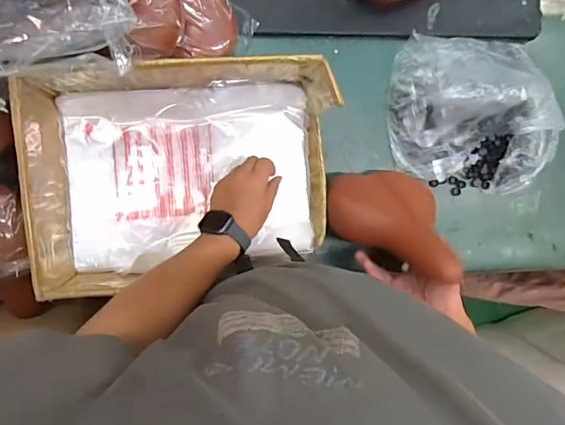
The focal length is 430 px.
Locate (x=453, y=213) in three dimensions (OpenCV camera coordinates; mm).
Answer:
(325, 0, 855)

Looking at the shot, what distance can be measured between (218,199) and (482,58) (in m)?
0.500

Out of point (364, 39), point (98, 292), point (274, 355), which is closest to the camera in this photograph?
point (274, 355)

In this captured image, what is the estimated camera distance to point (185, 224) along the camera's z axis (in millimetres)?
707

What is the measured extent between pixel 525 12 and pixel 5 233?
0.971 m

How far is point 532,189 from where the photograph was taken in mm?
867

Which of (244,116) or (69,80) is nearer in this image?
(69,80)

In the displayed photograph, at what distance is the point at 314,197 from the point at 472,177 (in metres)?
0.326

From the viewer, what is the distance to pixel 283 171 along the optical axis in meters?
0.735

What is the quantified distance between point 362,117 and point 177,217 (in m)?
0.390

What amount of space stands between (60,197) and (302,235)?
38.8 cm

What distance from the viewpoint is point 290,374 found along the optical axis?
23.7cm

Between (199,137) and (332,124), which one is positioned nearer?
(199,137)

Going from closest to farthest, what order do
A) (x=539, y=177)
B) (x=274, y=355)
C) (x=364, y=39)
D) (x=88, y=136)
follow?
(x=274, y=355)
(x=88, y=136)
(x=364, y=39)
(x=539, y=177)

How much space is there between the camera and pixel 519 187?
0.843m

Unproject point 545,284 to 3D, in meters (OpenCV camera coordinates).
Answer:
(0.589, 0.160, 1.035)

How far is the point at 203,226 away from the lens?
1.956 feet

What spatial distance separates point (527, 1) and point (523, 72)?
0.660 ft

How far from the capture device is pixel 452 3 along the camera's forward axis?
82.9cm

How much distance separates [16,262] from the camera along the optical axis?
0.585 meters

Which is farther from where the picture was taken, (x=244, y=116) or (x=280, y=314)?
(x=244, y=116)

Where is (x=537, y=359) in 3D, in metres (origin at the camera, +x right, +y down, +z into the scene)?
(0.726, 0.417, 1.326)

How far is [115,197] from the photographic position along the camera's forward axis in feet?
2.238
